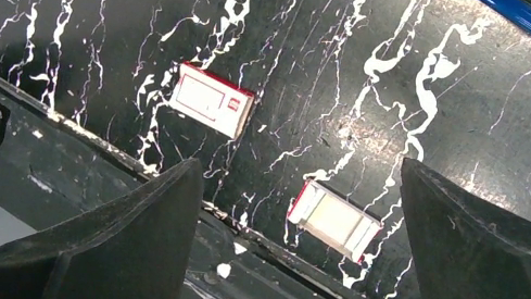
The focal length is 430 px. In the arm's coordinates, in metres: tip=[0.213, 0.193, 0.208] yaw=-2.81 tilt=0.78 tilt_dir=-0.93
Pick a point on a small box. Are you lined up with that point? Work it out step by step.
Small box: pixel (203, 97)
Spot straight below the gripper: (374, 105)
Offset right in the image ≈ -0.143 m
Offset up in the image ≈ 0.004 m
Image right, in the arm's axes = (cos(yaw), sin(yaw)) = (cos(-2.81), sin(-2.81)) = (-0.946, -0.326)
Image up, in the arm's axes = (-sin(yaw), cos(yaw)) = (0.326, -0.946)
Move = offset right × image right + offset up × image up = -0.143 × (-0.946, -0.326) + 0.004 × (0.326, -0.946) = (0.137, 0.043) m
Goal = tip + move = (0.213, 0.193) + (0.137, 0.043) = (0.350, 0.236) m
Distance to move = √(0.137² + 0.043²) = 0.144 m
Lined up (within 0.02 m)? 0.144 ≥ 0.02, so no
